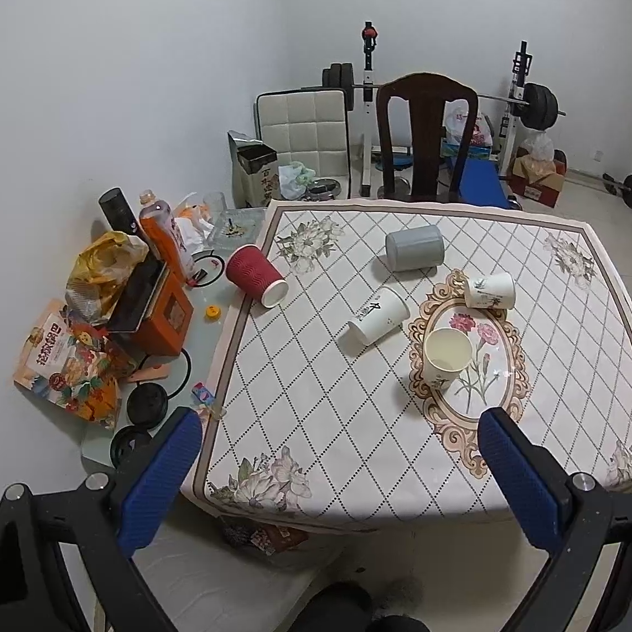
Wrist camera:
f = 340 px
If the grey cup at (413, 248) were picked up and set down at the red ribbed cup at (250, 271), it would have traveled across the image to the left.
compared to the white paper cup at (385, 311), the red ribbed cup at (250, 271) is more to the left in this shot.
